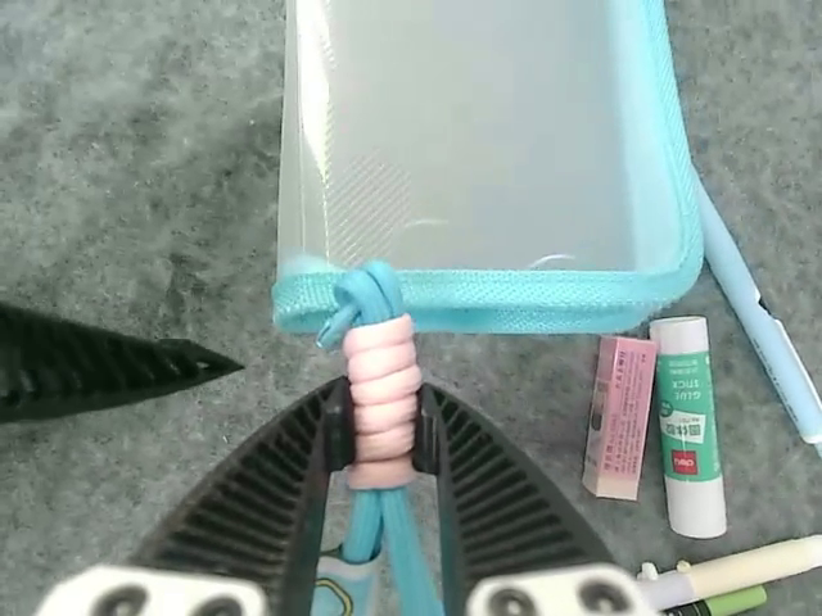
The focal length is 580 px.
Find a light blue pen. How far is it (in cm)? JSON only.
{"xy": [759, 321], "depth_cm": 22.3}
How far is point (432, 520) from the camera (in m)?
0.22
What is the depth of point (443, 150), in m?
0.21
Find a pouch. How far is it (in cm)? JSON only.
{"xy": [475, 143], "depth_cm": 21.7}
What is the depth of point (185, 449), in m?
0.21
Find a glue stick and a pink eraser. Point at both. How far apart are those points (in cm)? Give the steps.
Glue stick: at (689, 424), depth ≈ 21.3 cm
Pink eraser: at (619, 416), depth ≈ 21.1 cm
Offset across the image ≈ 2.6 cm
Depth offset = 21.3 − 21.1 = 0.2 cm
Straight-line distance = √(offset across the image² + depth offset²) = √(2.6² + 0.2²) = 2.6 cm
